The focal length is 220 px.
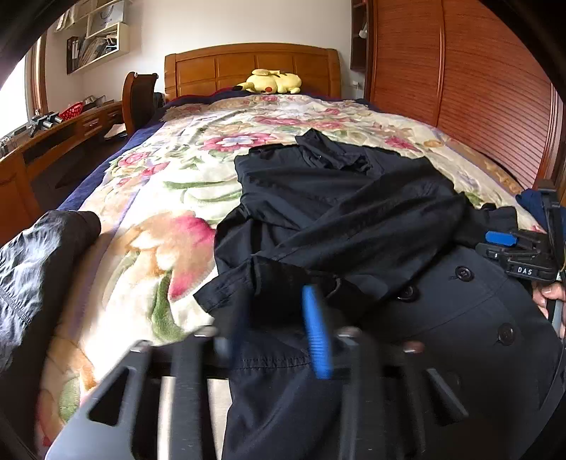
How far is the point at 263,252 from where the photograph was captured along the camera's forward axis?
205mm

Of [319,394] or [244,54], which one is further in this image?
[244,54]

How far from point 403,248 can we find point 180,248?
0.241 meters

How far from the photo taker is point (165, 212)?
0.931ft

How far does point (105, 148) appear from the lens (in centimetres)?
89.7

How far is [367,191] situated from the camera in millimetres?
271

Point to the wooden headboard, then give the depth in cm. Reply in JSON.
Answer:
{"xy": [251, 63], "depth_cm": 126.2}

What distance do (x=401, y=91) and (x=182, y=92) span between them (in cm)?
153.6

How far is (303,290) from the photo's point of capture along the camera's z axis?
0.399ft

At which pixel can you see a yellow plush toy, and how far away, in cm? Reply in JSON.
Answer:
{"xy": [271, 81], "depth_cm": 121.2}

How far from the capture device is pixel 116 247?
229mm

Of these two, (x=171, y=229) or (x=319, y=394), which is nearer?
(x=319, y=394)

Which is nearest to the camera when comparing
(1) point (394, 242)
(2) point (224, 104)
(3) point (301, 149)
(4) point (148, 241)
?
(1) point (394, 242)

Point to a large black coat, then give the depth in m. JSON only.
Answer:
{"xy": [353, 212], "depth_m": 0.226}

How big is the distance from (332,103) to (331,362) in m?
1.594

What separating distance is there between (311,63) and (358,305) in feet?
6.219

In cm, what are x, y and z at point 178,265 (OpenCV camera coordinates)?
(-10.2, 2.9, 20.9)

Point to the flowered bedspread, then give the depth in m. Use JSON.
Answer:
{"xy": [169, 183], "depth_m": 0.353}

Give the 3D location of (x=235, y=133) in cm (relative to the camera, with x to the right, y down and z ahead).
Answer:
(-12.9, -32.3, 61.5)

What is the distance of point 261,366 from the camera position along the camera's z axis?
12.5 cm

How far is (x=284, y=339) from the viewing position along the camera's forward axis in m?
0.136

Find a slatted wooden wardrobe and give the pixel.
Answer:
[477, 78]
